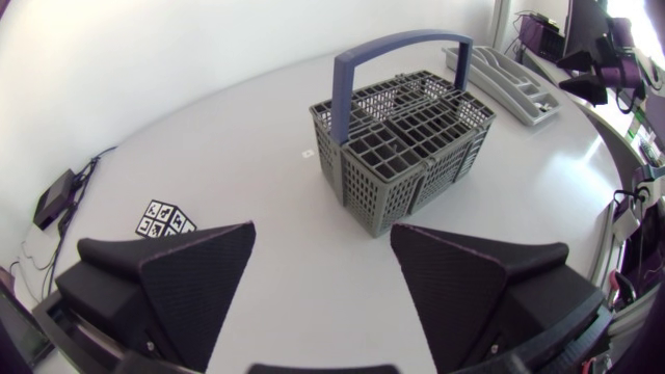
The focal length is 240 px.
### Straight-line distance, the card seen at column 166, row 218 to the spot at column 411, row 258? A rough figure will do. Answer in a sentence.
I'd say 31 centimetres.

### The spot at column 411, row 258 further away than the card seen at column 166, row 218? Write 1 for yes and 0 for no.
0

### Find the distance between the spot at column 284, row 98 and the camera. A rough figure will do. Answer in a sentence.
I'd say 54 centimetres.

